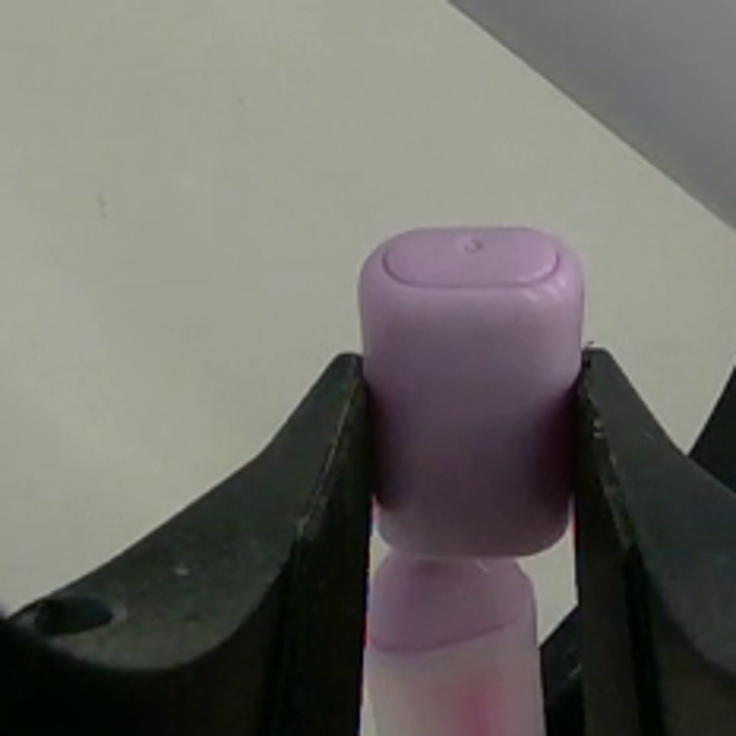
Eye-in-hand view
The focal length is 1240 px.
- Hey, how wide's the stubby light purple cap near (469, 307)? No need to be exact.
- 0.02m
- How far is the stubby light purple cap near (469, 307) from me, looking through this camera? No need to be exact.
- 0.13m
